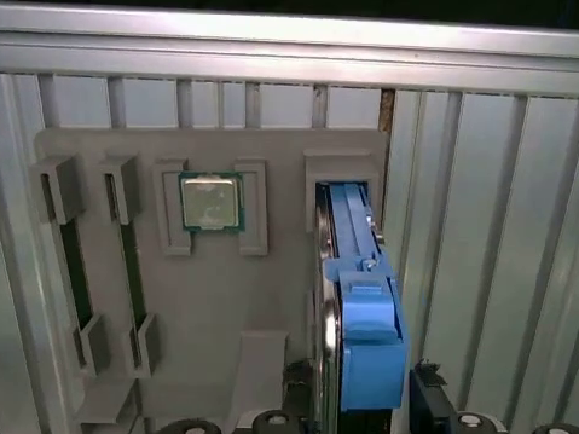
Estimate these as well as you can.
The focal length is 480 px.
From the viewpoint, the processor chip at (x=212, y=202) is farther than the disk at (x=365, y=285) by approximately 5 in.
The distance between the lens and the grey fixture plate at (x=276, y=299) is 13 in.
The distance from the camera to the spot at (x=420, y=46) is 10 in.
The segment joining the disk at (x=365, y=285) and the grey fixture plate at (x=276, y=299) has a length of 7 in.
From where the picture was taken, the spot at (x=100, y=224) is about 12 in away.
